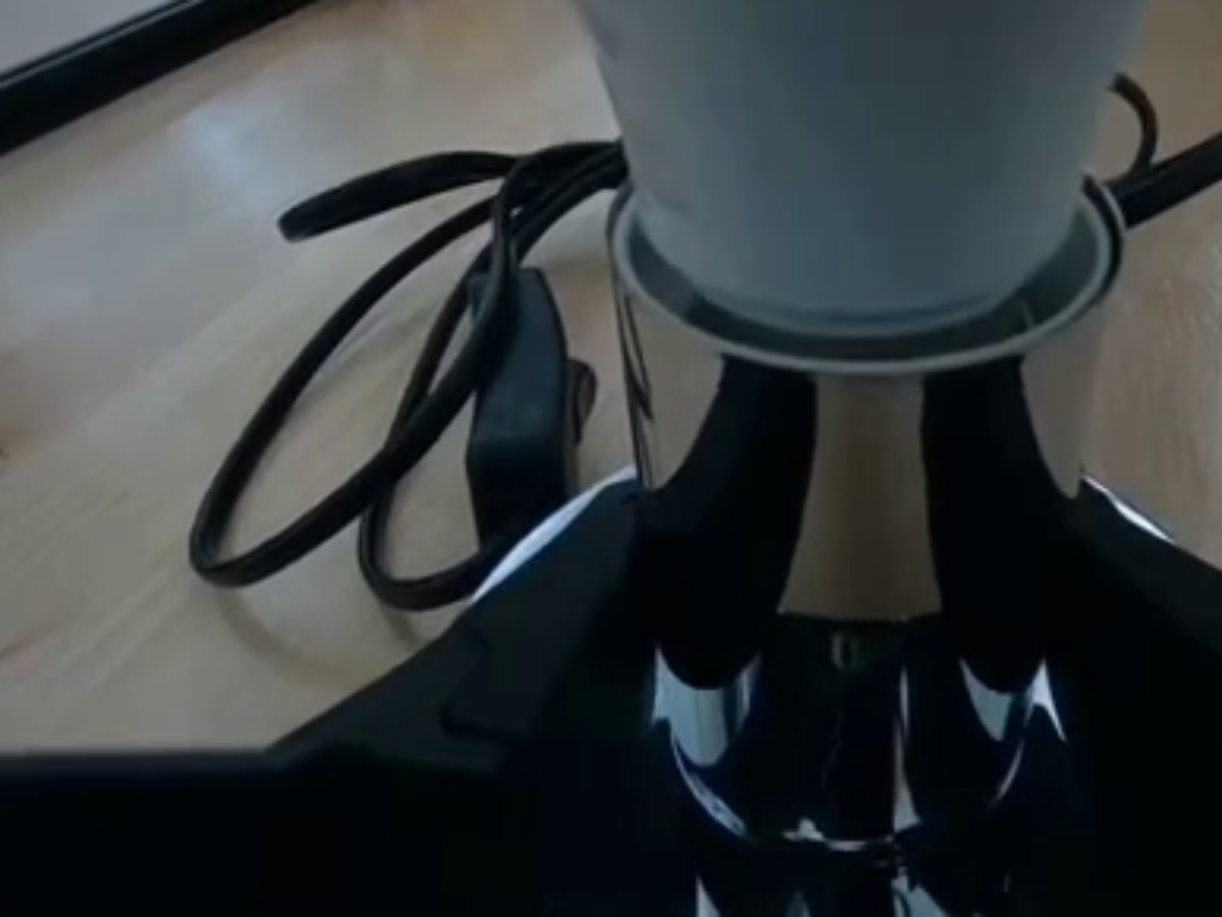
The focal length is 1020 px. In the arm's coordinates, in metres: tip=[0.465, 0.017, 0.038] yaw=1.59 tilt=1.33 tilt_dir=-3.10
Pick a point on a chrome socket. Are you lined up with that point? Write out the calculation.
Chrome socket: at (845, 524)
Where the gripper would land if lowered vertically: (852, 758)
Gap right in the picture ≈ 0.000 m
Gap up in the picture ≈ -0.021 m (measured parallel to the ground, though from here the point appears above the landing spot)
Picture right, in the arm's axes = (cos(yaw), sin(yaw)) = (cos(1.59), sin(1.59)) = (-0.019, 1.000)
Picture up, in the arm's axes = (-sin(yaw), cos(yaw)) = (-1.000, -0.019)
Move = gap right × picture right + gap up × picture up = 0.000 × (-0.019, 1.000) + (-0.021) × (-1.000, -0.019) = (0.021, 0.000) m
Target = tip + move = (0.465, 0.017) + (0.021, 0.000) = (0.486, 0.017) m
Length of the move = √(0.021² + 0.000²) = 0.021 m
Lined up (within 0.02 m)? 0.021 ≥ 0.02, so no
